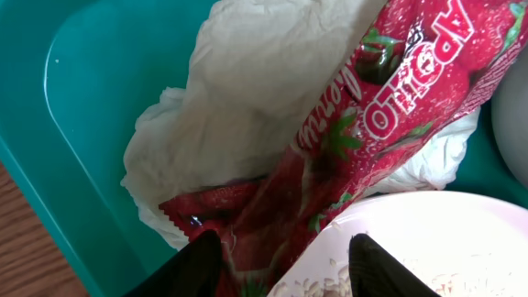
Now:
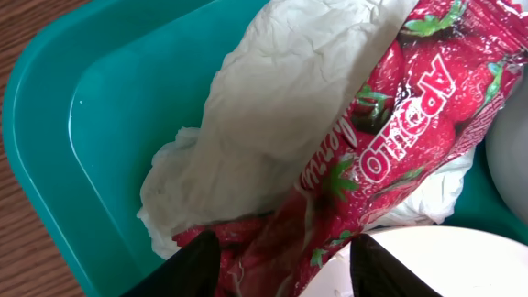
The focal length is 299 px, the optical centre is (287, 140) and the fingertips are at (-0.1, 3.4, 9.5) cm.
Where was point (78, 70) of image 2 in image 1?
[51, 23]
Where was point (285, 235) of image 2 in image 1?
[280, 200]
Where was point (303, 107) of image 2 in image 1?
[299, 60]
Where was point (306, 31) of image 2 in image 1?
out of view
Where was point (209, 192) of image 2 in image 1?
[196, 155]
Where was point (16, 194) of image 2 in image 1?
out of view
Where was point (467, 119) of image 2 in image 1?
[483, 68]
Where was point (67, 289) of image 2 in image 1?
[52, 260]
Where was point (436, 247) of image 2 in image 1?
[438, 212]
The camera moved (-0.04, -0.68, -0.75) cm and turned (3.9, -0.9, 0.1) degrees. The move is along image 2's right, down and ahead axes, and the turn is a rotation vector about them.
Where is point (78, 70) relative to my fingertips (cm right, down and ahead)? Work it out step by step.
Match in image 1: (51, 23)
Lens distortion: small
Without the rotation = (51, 23) rotated by (-3.9, 0.9, -0.1) degrees = (64, 48)
Parallax in y = 48 - 70 = -22 px
Pixels from centre = 48 - 140 = -92 px
Depth = (focal length * move down - pixels from centre * move ahead) / parallax = (299 * (-0.68) - (-92) * (-0.75)) / (-22) = (-203.32 - 69) / (-22) = -272.32 / (-22) = 12.4 cm
Right of the camera ~ -8.8 cm
Down from the camera ~ -3.0 cm
From the fingertips = (right, down, depth) - fingertips = (-8.8, -3.0, 12.4) - (-0.1, 3.4, 9.5) = (-8.7, -6.4, 2.9) cm
Between the fingers? no
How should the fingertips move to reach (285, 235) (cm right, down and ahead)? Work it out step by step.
Match in image 1: (280, 200)
Lens distortion: small
Without the rotation = (280, 200) rotated by (-3.9, 0.9, -0.1) degrees = (285, 221)
Parallax in y = 221 - 235 = -14 px
Pixels from centre = 221 - 140 = 81 px
Depth = (focal length * move down - pixels from centre * move ahead) / parallax = (299 * (-0.68) - 81 * (-0.75)) / (-14) = (-203.32 - (-60.75)) / (-14) = -142.57 / (-14) = 10.2 cm
Right of the camera = (x - centre x) * depth / focal length = (285 - 287) * 10.2 / 299 = -0.1 cm
Down from the camera = (y - centre y) * depth / focal length = (235 - 140) * 10.2 / 299 = 3.2 cm
From the fingertips = (right, down, depth) - fingertips = (-0.1, 3.2, 10.2) - (-0.1, 3.4, 9.5) = (0.0, -0.2, 0.7) cm
Between the fingers? maybe
